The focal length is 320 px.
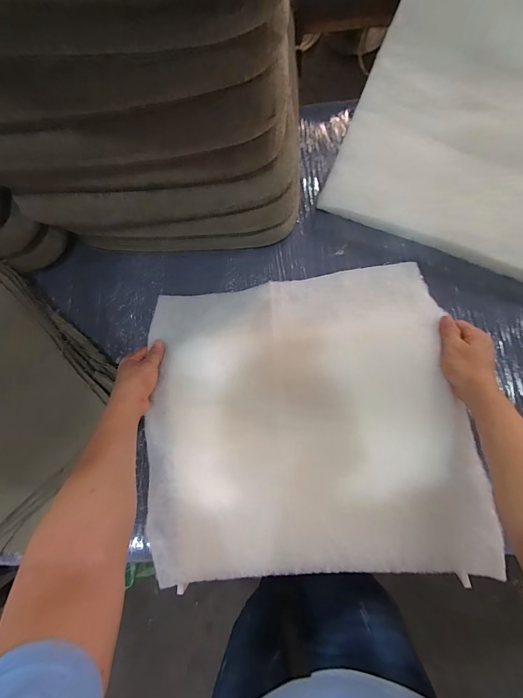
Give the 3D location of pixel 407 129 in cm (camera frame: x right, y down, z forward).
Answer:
(25.8, -38.7, 58.8)

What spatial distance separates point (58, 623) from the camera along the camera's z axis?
0.252 meters

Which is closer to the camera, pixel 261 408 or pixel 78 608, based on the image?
pixel 78 608

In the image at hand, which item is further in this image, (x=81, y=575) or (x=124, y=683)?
(x=124, y=683)

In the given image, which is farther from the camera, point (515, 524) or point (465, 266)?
point (465, 266)

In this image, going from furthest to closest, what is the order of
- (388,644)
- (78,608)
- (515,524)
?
1. (388,644)
2. (515,524)
3. (78,608)

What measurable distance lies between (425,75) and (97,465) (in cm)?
83.3

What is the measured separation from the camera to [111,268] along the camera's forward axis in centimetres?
65.4

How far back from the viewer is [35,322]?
0.579 metres

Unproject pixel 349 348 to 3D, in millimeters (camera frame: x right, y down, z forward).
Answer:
(143, 1, 520)

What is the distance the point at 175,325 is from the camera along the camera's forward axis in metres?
0.580

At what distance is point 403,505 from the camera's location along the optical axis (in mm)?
499

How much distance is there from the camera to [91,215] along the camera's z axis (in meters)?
0.506

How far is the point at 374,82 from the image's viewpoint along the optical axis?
0.597 m

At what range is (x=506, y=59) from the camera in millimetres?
587

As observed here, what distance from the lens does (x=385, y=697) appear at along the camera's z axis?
0.936ft

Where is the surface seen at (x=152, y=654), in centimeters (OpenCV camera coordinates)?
(-40.3, 113.0, 109.0)

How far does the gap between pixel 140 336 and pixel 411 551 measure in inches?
24.03

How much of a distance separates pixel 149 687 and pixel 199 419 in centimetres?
124.1

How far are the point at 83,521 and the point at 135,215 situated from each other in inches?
17.24

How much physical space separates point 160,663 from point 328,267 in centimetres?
147.1

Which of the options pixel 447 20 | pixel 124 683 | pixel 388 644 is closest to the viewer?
pixel 388 644

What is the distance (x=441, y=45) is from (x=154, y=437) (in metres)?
0.836
